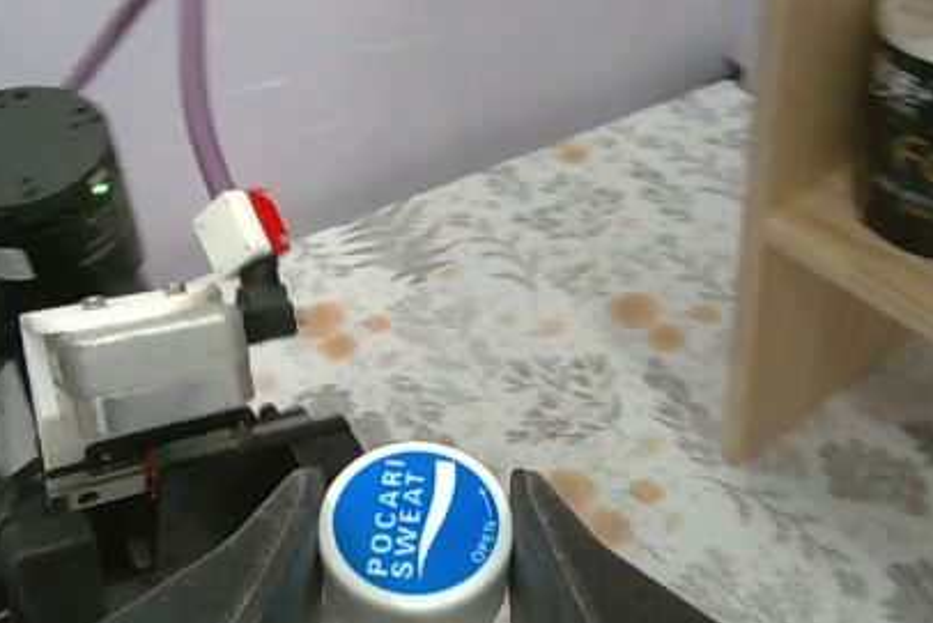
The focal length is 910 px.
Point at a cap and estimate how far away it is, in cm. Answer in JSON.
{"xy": [414, 516], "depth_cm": 12.5}
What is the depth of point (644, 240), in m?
0.774
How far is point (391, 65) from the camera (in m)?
0.820
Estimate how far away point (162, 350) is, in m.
0.207
